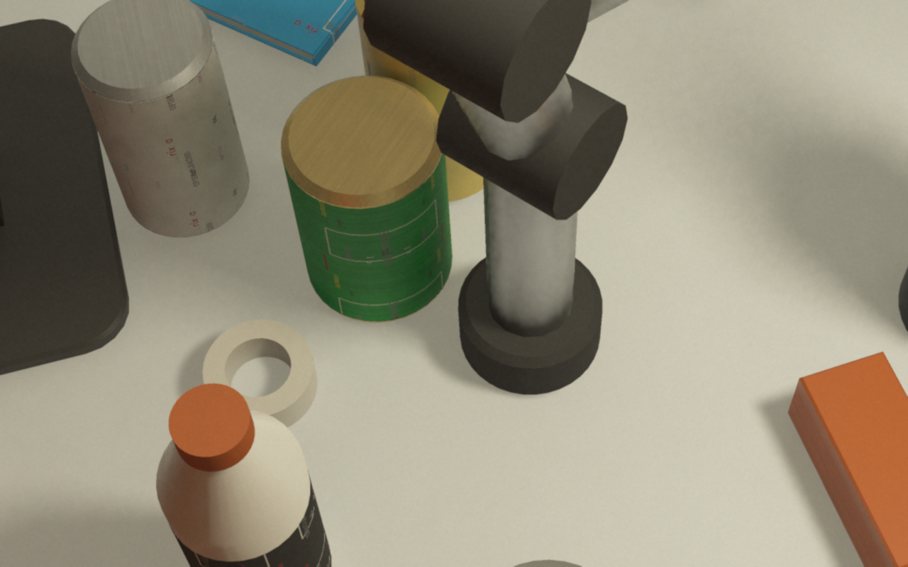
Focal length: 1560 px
[request] From the camera, how far is the can at x=163, y=113?
A: 1008 mm
B: 716 mm
[reply] B
[request] Let me check the distance from the surface at x=491, y=257 to the can at x=163, y=113.
A: 99 mm
B: 283 mm
C: 167 mm
[reply] C
[request] Camera distance of the surface at x=194, y=225?
A: 1358 mm
B: 2319 mm
C: 795 mm
[reply] C
[request] For this photo, is the surface at x=491, y=257 or the bottle at x=237, y=486 closer to the camera?
A: the surface at x=491, y=257
B: the bottle at x=237, y=486
[reply] B
[request] Is the surface at x=572, y=142 or is the surface at x=374, y=110 the farther one from the camera?
A: the surface at x=374, y=110
B: the surface at x=572, y=142
[reply] A
[request] For the log: distance between the surface at x=118, y=309 and the bottle at x=237, y=486?
A: 685 mm
B: 219 mm
C: 320 mm
D: 468 mm
[reply] B
[request] How far is the surface at x=118, y=309 from me, looking through this camera?
A: 1524 mm
B: 775 mm
C: 2996 mm
[reply] B
